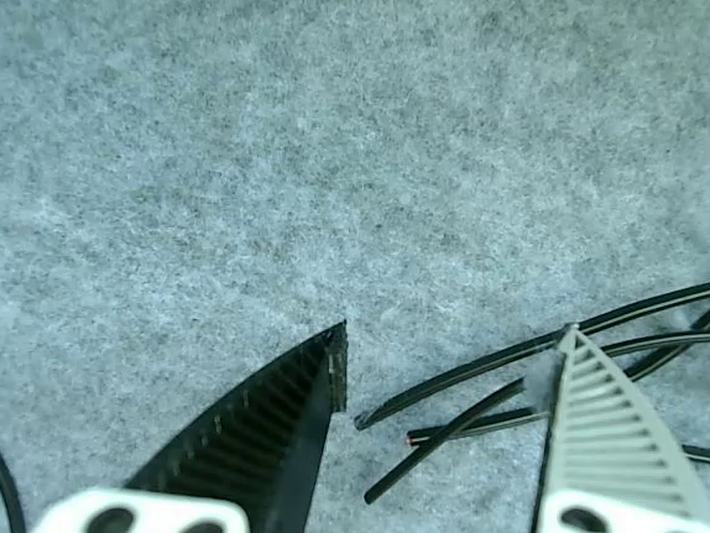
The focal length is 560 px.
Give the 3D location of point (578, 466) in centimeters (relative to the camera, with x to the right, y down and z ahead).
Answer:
(3.4, 3.0, 8.4)

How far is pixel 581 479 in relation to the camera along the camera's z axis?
0.082m

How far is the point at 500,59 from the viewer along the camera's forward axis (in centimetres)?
14.8

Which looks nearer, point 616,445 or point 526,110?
point 616,445

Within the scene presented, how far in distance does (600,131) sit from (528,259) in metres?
0.040

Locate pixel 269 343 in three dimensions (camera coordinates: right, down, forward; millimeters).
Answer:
(-24, 22, 159)

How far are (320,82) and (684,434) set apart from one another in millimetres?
151

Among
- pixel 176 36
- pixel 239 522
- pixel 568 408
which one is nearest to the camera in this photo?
pixel 239 522

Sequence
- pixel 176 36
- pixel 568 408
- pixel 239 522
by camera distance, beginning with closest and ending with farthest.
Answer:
pixel 239 522 < pixel 568 408 < pixel 176 36

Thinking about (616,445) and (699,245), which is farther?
(699,245)

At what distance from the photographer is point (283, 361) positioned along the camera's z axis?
11.2 cm

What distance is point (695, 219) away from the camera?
159 mm

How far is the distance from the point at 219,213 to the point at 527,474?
12.0cm

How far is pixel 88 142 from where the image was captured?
0.483 ft

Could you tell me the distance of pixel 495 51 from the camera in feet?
0.484

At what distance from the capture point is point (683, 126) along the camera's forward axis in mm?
154

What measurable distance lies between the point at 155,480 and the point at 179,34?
11.0 cm

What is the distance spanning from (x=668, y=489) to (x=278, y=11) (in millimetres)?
133

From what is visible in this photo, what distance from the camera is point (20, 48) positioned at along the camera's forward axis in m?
0.142

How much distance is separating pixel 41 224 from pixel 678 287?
179 millimetres

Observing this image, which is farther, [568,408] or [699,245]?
[699,245]

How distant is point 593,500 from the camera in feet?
0.252

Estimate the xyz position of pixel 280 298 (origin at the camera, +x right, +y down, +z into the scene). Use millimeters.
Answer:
(-21, 9, 157)
